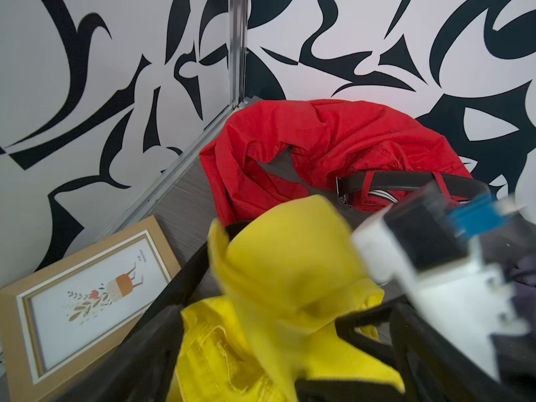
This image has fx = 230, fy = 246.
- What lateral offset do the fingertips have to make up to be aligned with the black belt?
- Right 0.314 meters.
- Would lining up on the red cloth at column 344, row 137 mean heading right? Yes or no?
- Yes.
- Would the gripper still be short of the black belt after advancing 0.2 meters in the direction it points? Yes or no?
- Yes.
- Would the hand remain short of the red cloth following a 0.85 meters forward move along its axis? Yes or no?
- No.
